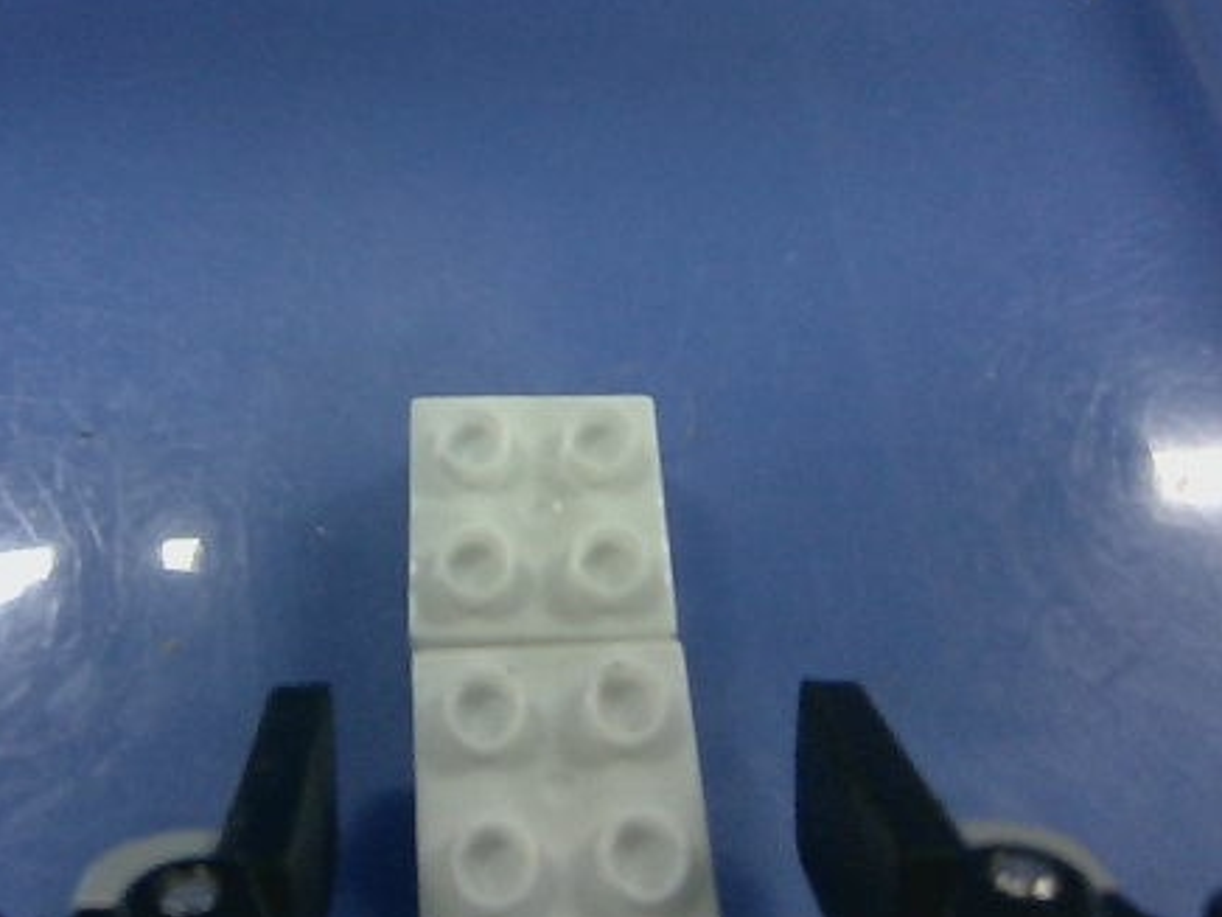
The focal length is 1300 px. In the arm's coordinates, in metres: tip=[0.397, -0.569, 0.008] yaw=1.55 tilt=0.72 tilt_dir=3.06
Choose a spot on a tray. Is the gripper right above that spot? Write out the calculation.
Tray: pixel (217, 71)
Spot straight below the gripper: (564, 752)
Gap right in the image ~ -0.053 m
Gap up in the image ~ 0.116 m
Image right, in the arm's axes = (cos(yaw), sin(yaw)) = (cos(1.55), sin(1.55)) = (0.021, 1.000)
Image up, in the arm's axes = (-sin(yaw), cos(yaw)) = (-1.000, 0.021)
Move = gap right * image right + gap up * image up = -0.053 * (0.021, 1.000) + 0.116 * (-1.000, 0.021) = (-0.117, -0.051) m
New position = tip + move = (0.397, -0.569) + (-0.117, -0.051) = (0.280, -0.620) m
Length of the move = sqrt((-0.117)**2 + (-0.051)**2) = 0.128 m
Lined up (within 0.02 m)? 0.128 >= 0.02, so no
